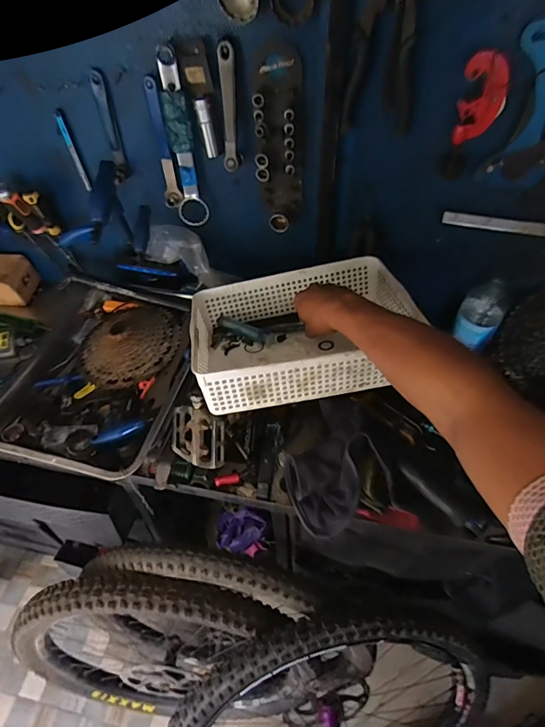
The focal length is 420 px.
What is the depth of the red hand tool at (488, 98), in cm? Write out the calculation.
Edge pixels: (492, 49), (473, 139)
Real span across the view ≈ 11.7 cm
Span in the image = √((492 - 473)² + (139 - 49)²) = 92 px
Depth = focal length × real span / span in the image = 420 × 11.7 / 92 = 53.4 cm
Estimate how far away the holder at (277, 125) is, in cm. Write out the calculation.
Edge pixels: (277, 40), (277, 232)
Real span across the view ≈ 29.1 cm
Span in the image = 232 - 40 = 192 px
Depth = focal length × real span / span in the image = 420 × 29.1 / 192 = 63.7 cm
